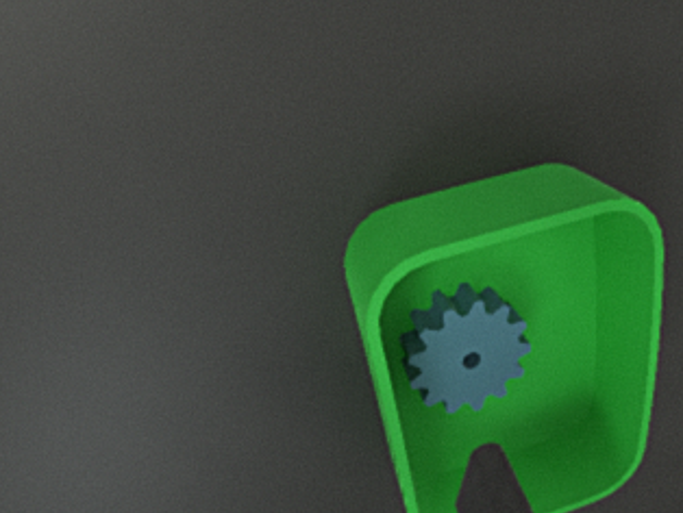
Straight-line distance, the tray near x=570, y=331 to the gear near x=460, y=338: 6.7 cm.
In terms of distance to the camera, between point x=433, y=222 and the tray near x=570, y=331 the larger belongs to the tray near x=570, y=331.
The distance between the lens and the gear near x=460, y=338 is 21.7 cm.
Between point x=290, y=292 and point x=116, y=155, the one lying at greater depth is point x=290, y=292.
